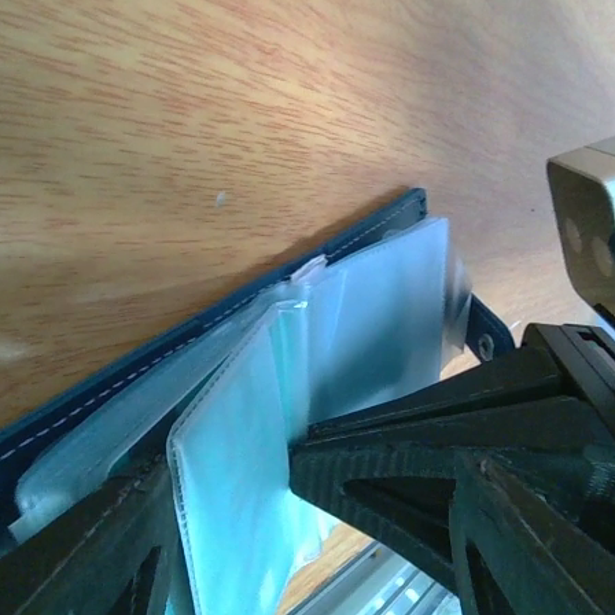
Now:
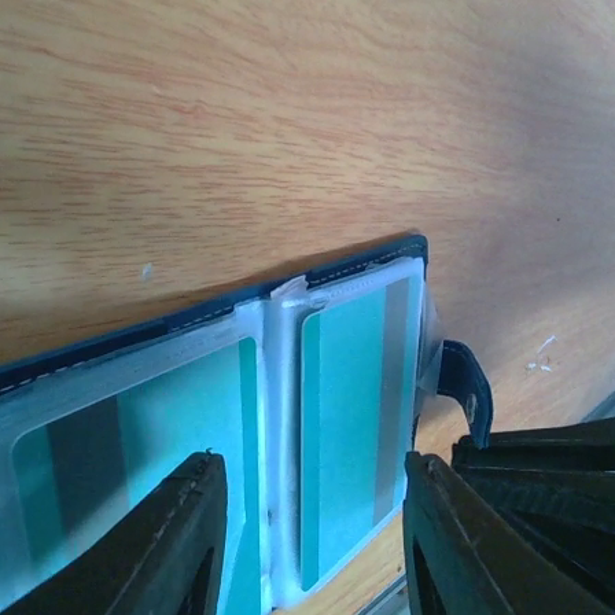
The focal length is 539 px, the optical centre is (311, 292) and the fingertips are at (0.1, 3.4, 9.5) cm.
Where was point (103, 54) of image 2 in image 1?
out of view
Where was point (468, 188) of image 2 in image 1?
[468, 167]
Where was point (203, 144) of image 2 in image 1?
[276, 86]
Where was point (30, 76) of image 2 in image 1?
out of view
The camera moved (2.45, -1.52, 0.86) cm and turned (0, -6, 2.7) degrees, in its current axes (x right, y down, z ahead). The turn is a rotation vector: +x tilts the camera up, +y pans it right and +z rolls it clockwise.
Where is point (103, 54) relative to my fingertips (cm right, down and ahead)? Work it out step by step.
Same point in image 1: out of view, so can't triangulate
Depth by eye ≈ 9.1 cm
Right of the camera = (x − centre x) × depth ÷ focal length = (103 − 311) × 9.1 ÷ 539 = -3.5 cm
Down from the camera = (y − centre y) × depth ÷ focal length = (54 − 292) × 9.1 ÷ 539 = -4.0 cm
From the fingertips = (right, down, depth) − fingertips = (-3.5, -4.0, 9.1) − (0.1, 3.4, 9.5) = (-3.6, -7.4, -0.4) cm
Would closing now pinch that exact spot? no
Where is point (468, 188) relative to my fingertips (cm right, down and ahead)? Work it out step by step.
Same point in image 1: (468, 167)
Lens distortion: small
With the camera's turn undone = (468, 167) rotated by (0, 6, -2.7) degrees = (525, 154)
Parallax in x = 525 − 468 = 57 px
Pixels from centre = 525 − 311 = 214 px
Depth = (focal length × move right − pixels from centre × move ahead) ÷ parallax = (539 × 2.45 − 214 × 0.86) ÷ 57 = (1320.55 − 184.04) ÷ 57 = 1136.51 ÷ 57 = 19.9 cm
Right of the camera = (x − centre x) × depth ÷ focal length = (468 − 311) × 19.9 ÷ 539 = 5.8 cm
Down from the camera = (y − centre y) × depth ÷ focal length = (188 − 292) × 19.9 ÷ 539 = -3.8 cm
From the fingertips = (right, down, depth) − fingertips = (5.8, -3.8, 19.9) − (0.1, 3.4, 9.5) = (5.7, -7.2, 10.4) cm
Would closing now pinch that exact spot? no
